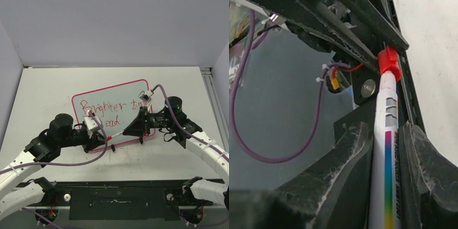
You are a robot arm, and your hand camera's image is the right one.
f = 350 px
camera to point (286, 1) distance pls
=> I'd say 19.4 cm.
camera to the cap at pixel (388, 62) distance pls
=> I'd say 19.6 cm.
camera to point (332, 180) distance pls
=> I'd say 8.5 cm.
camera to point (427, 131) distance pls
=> I'd say 43.0 cm.
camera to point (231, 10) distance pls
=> I'd say 117.7 cm.
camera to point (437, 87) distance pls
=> I'd say 44.0 cm.
